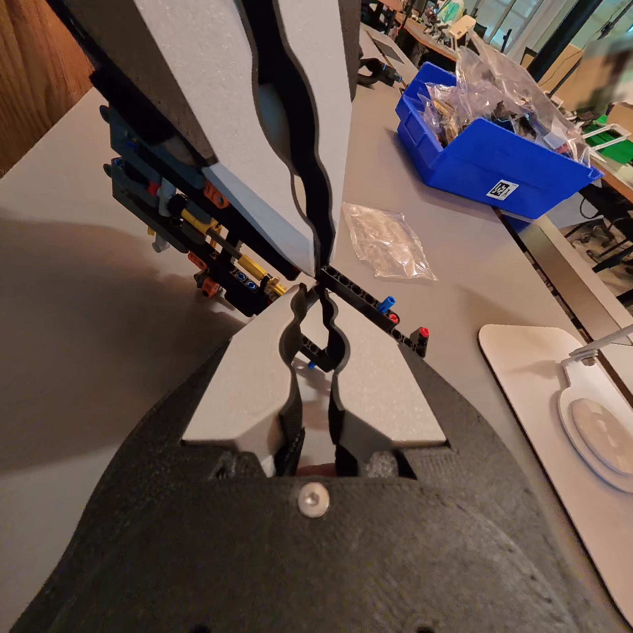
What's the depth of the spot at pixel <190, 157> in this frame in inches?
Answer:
roughly 3.4 inches
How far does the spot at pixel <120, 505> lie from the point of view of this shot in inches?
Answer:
roughly 2.0 inches
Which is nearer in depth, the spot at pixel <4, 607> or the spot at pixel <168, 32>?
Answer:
the spot at pixel <168, 32>
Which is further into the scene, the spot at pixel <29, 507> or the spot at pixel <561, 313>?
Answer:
the spot at pixel <561, 313>
